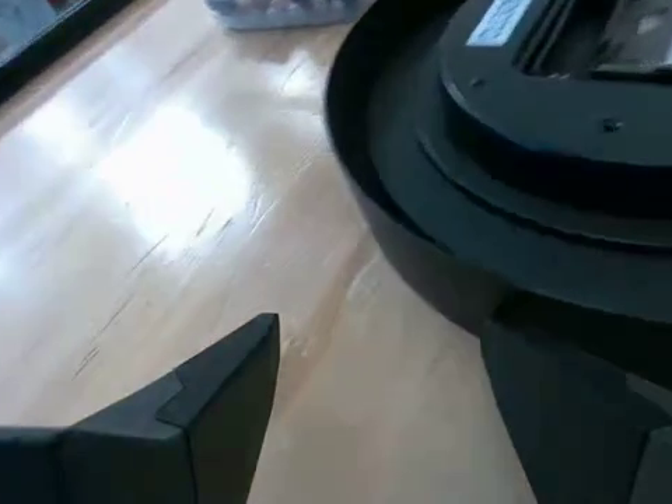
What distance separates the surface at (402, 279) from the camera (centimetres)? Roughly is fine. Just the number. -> 15
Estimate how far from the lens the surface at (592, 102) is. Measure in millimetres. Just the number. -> 117
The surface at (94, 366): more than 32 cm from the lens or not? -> No.
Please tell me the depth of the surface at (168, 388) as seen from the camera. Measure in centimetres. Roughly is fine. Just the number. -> 7
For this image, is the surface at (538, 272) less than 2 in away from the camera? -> No.
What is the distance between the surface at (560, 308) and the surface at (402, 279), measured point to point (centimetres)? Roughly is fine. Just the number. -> 6
